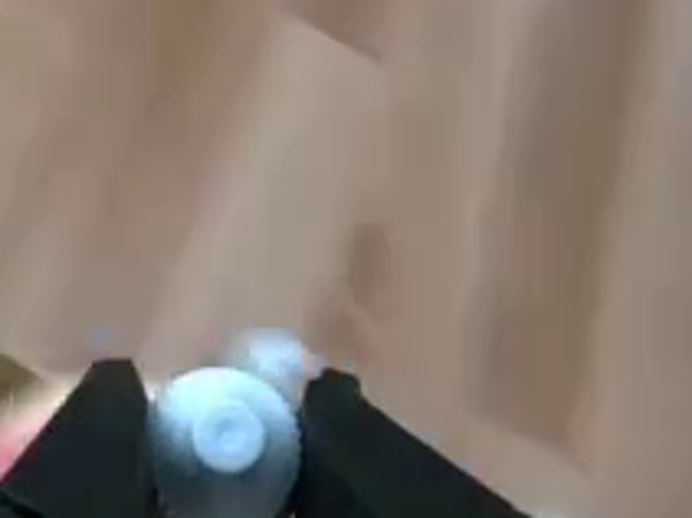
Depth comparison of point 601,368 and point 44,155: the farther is point 601,368.
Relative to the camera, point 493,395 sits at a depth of 33.1 centimeters.
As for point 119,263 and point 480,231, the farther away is point 480,231.
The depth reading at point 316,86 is 34.0 centimeters.
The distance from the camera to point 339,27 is 35.2 centimeters.
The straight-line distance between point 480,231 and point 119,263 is 12.0 centimeters.
